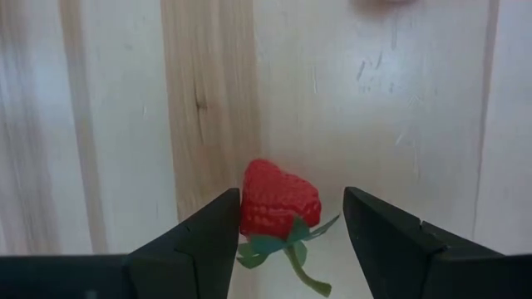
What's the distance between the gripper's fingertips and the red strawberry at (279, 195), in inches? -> 0.3
